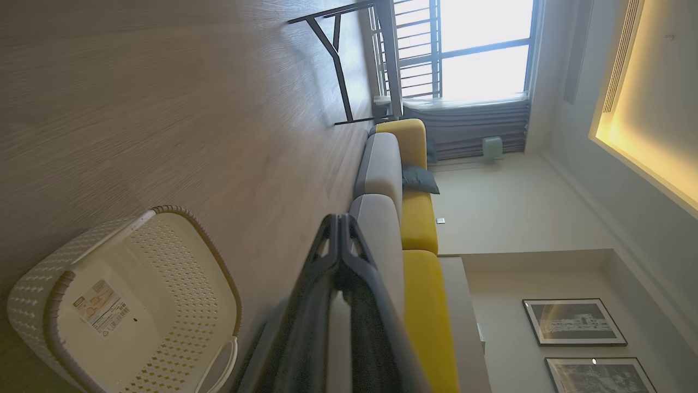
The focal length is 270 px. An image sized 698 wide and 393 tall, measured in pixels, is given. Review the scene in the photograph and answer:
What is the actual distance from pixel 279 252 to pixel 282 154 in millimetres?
381

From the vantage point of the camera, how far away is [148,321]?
0.475m

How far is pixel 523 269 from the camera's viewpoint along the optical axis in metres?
2.439

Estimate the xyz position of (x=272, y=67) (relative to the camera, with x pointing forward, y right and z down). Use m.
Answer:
(1.054, -0.294, -0.475)

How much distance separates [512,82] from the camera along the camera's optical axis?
3.346 meters

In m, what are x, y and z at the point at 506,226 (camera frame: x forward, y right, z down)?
(2.612, 1.579, 0.385)

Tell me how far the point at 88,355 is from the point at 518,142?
13.966 ft

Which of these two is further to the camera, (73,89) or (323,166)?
(323,166)

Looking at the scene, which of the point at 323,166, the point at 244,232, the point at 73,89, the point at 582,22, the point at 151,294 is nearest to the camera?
the point at 73,89

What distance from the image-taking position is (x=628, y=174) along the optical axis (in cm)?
214.9

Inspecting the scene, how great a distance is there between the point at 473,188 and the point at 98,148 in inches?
133.91

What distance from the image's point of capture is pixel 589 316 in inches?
79.39

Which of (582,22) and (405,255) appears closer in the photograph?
(405,255)

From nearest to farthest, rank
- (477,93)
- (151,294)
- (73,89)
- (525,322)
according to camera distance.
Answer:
(73,89), (151,294), (525,322), (477,93)

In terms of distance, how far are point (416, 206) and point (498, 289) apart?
1.047 m

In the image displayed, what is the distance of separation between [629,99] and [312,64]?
2.616 metres

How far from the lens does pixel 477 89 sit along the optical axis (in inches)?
136.85

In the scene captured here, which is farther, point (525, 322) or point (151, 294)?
point (525, 322)

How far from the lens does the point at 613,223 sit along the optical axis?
2.302 meters

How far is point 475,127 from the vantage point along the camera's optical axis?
3550 mm

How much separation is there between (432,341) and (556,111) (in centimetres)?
321.6

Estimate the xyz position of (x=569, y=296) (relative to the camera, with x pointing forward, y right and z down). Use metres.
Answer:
(2.189, 1.888, 0.924)

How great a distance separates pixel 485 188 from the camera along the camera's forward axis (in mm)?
3175
